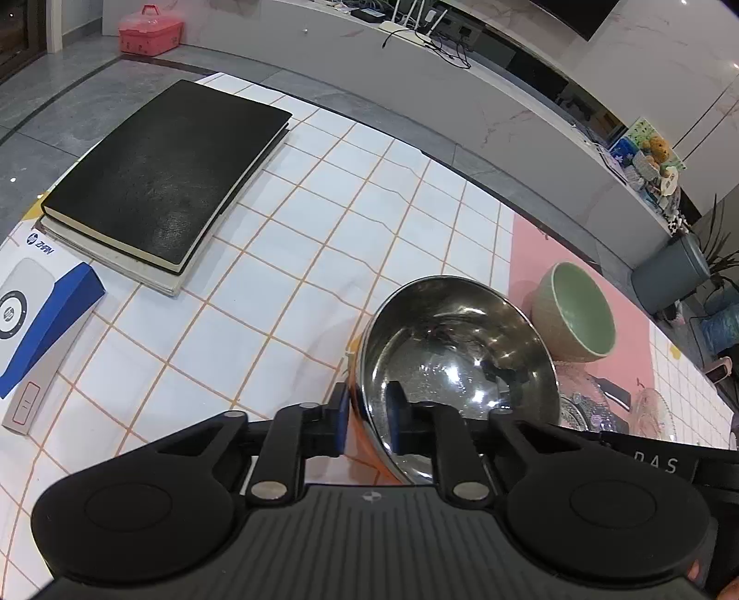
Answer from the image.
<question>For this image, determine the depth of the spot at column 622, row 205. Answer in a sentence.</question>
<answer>The spot at column 622, row 205 appears at a camera distance of 45.3 in.</answer>
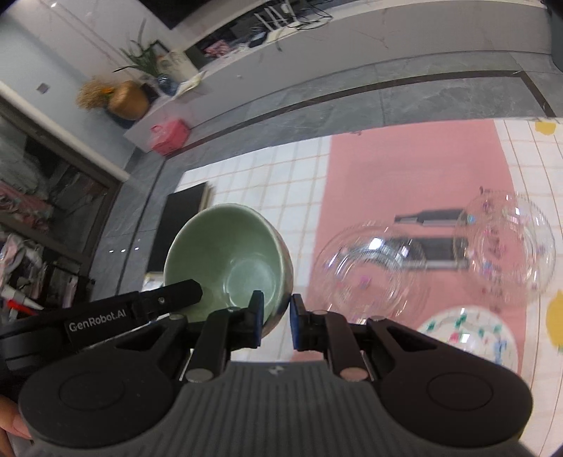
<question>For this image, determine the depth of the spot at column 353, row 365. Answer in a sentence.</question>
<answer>The spot at column 353, row 365 appears at a camera distance of 2.4 in.</answer>
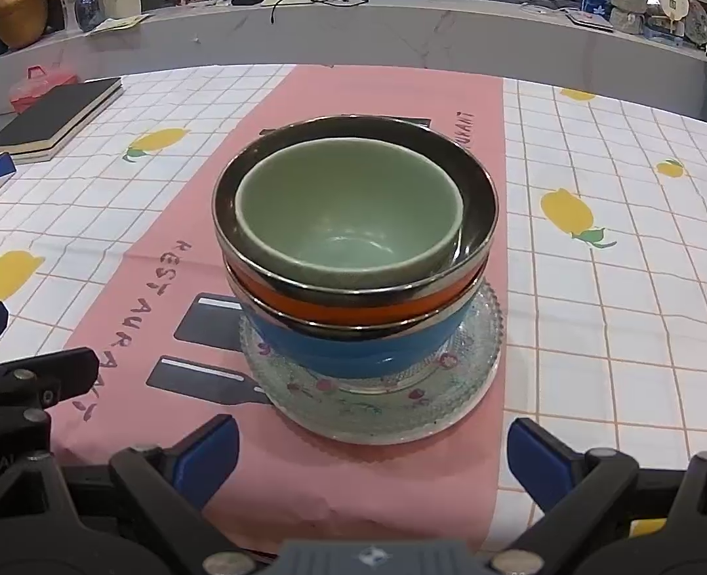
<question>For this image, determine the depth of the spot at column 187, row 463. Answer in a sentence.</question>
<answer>The spot at column 187, row 463 appears at a camera distance of 4.0 in.</answer>
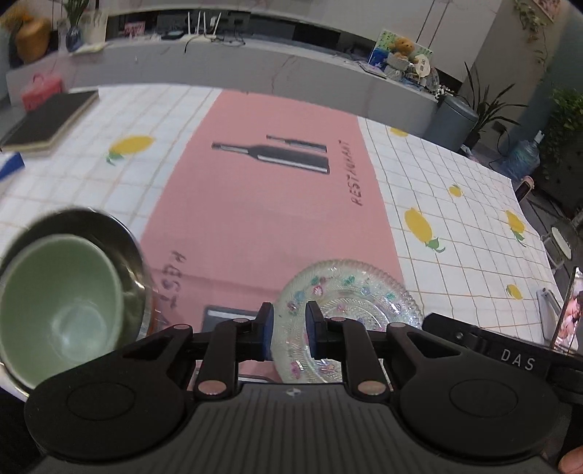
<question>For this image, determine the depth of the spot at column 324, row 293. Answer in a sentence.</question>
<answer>The spot at column 324, row 293 appears at a camera distance of 9.5 in.</answer>
